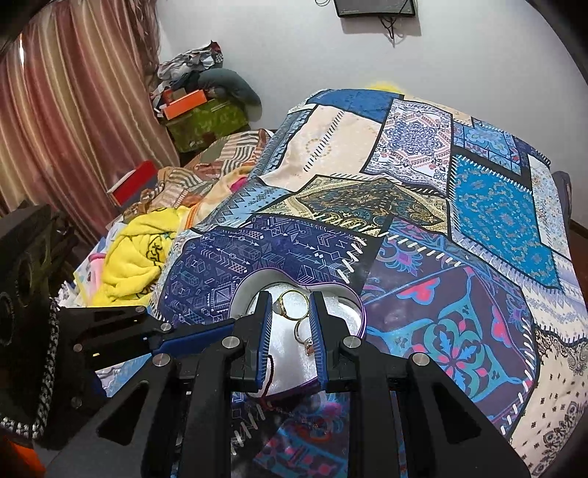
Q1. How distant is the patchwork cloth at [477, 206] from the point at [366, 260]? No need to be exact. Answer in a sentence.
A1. Going straight from the point at [366, 260] to the patchwork cloth at [477, 206] covers 30 cm.

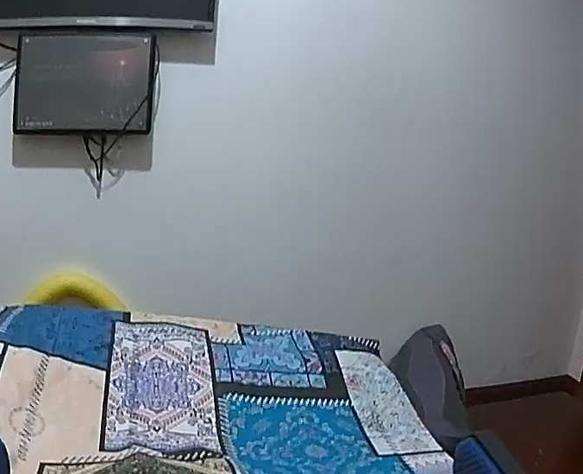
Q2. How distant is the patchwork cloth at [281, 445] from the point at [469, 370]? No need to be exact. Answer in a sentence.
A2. Going straight from the point at [469, 370] to the patchwork cloth at [281, 445] covers 151 cm.

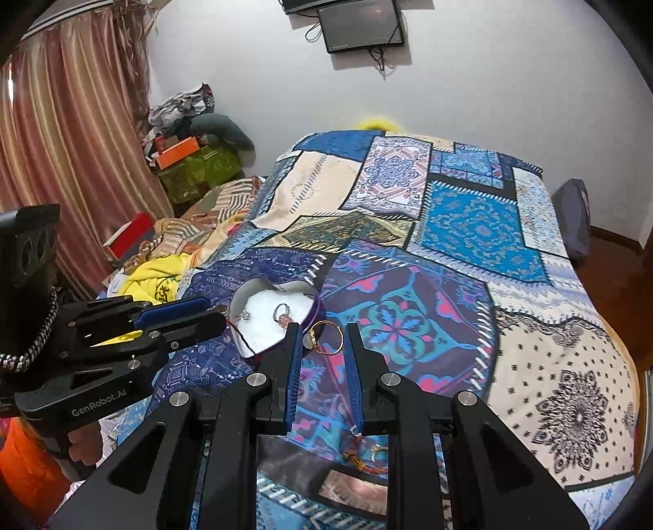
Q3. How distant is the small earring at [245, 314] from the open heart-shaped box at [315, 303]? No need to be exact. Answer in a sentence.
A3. Going straight from the open heart-shaped box at [315, 303] to the small earring at [245, 314] covers 8 cm.

